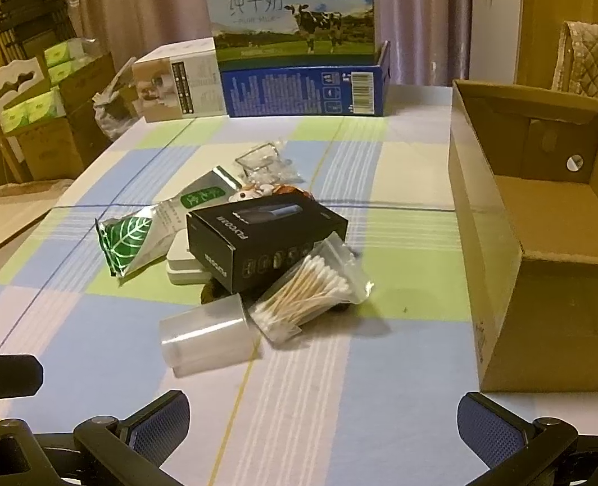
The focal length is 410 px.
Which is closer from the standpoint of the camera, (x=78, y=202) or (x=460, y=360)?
(x=460, y=360)

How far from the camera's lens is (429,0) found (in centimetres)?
134.1

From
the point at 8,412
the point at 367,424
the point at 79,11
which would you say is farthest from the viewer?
the point at 79,11

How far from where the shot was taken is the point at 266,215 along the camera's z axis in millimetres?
387

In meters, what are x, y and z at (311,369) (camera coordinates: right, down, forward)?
(0.010, 0.100, 0.323)

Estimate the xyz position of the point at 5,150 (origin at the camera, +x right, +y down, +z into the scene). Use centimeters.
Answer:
(-110.9, -38.4, 129.3)

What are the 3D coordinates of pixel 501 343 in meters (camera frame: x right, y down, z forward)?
(0.129, 0.062, 0.242)

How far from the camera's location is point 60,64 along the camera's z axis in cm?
136.3

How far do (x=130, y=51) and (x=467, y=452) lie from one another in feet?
6.82

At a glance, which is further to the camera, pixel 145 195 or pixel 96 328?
pixel 145 195

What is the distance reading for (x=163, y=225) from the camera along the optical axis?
453mm

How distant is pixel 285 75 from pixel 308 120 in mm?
89

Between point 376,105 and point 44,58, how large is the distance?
1487 millimetres

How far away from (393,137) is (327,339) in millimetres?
390

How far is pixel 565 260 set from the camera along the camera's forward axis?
0.20m

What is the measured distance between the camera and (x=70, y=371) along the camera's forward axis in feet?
1.13

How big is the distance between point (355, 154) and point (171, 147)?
1.038ft

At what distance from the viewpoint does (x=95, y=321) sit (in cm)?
39.3

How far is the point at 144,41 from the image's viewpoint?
1725 mm

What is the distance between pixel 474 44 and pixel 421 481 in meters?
1.47

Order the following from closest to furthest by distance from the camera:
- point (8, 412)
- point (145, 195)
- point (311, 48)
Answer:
1. point (8, 412)
2. point (145, 195)
3. point (311, 48)

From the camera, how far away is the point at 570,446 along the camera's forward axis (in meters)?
0.07
